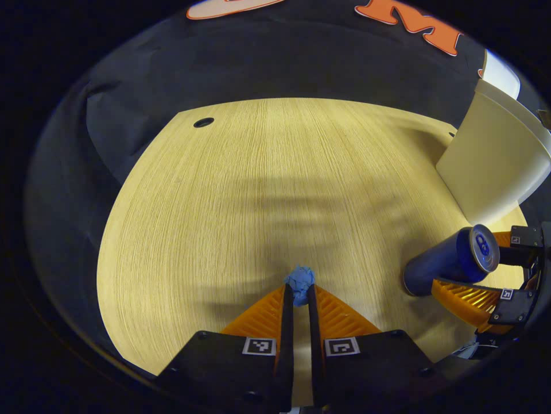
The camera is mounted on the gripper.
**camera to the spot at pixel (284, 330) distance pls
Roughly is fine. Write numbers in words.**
three inches

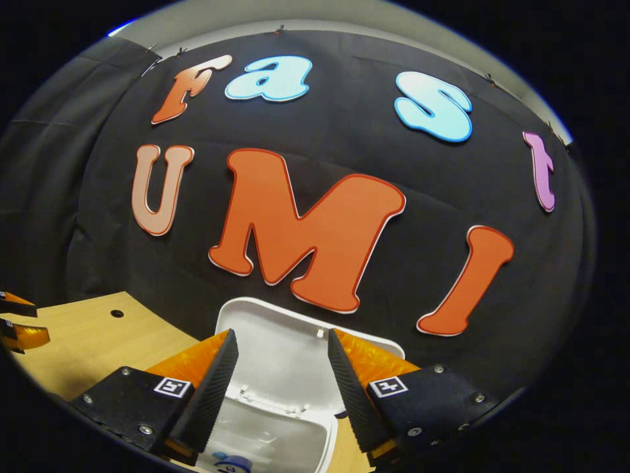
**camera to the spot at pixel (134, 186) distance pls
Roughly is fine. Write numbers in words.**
nineteen inches

